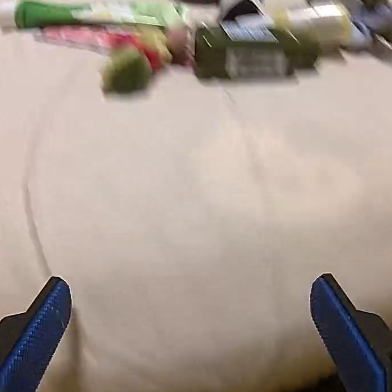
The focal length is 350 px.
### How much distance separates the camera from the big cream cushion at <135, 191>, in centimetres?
Depth: 14.4 centimetres.

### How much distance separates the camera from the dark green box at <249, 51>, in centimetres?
Depth: 18.8 centimetres.

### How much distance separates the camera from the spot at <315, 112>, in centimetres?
Depth: 18.2 centimetres.

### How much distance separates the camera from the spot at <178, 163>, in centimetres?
Depth: 15.3 centimetres.

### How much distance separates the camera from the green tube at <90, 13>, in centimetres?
Depth: 23.8 centimetres.

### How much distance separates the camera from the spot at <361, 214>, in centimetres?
Depth: 14.8 centimetres.

